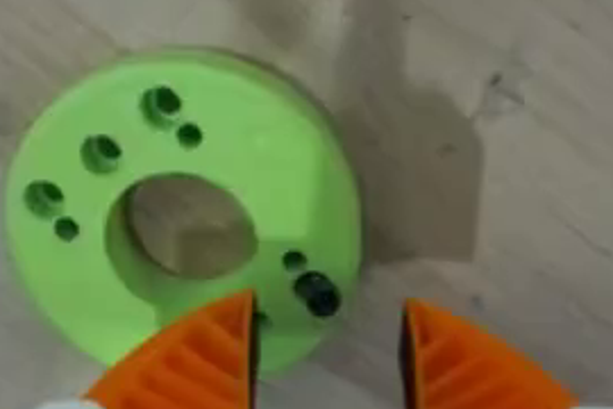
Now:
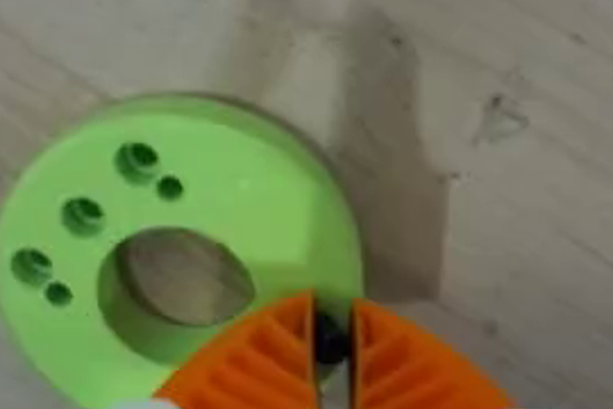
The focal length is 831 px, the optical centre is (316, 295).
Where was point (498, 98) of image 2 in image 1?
[497, 78]
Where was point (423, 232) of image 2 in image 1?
[419, 203]
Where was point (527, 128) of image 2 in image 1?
[523, 108]
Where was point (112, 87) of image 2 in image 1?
[132, 44]
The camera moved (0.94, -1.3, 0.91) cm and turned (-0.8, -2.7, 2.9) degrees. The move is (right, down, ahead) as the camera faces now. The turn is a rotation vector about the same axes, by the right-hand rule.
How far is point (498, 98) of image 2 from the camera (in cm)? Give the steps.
Match in image 1: (497, 78)
Lens distortion: small
Without the rotation = (497, 78) rotated by (0.8, 2.7, -2.9) degrees = (528, 53)
Disparity in y = 53 - 98 = -45 px
Pixels from centre = 53 - 295 = -242 px
Depth = (focal length * move down - pixels from centre * move ahead) / disparity = (831 * (-1.3) - (-242) * 0.91) / (-45) = (-1080.3 - (-220.22)) / (-45) = -860.08 / (-45) = 19.1 cm
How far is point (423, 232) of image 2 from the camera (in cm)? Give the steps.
Match in image 1: (419, 203)
Lens distortion: small
Without the rotation = (419, 203) rotated by (0.8, 2.7, -2.9) degrees = (454, 184)
Disparity in y = 184 - 232 = -48 px
Pixels from centre = 184 - 295 = -111 px
Depth = (focal length * move down - pixels from centre * move ahead) / disparity = (831 * (-1.3) - (-111) * 0.91) / (-48) = (-1080.3 - (-101.01)) / (-48) = -979.29 / (-48) = 20.4 cm
